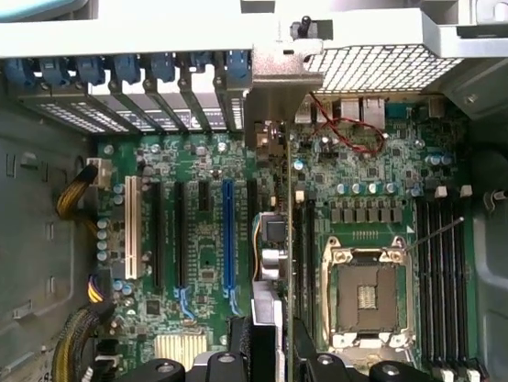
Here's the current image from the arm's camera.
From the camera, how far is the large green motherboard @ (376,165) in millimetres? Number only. 315
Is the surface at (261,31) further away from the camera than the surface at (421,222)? No.
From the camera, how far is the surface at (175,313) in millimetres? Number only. 307
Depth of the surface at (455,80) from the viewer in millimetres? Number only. 250
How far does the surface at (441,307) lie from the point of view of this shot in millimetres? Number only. 306
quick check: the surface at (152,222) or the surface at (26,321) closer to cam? surface at (26,321)
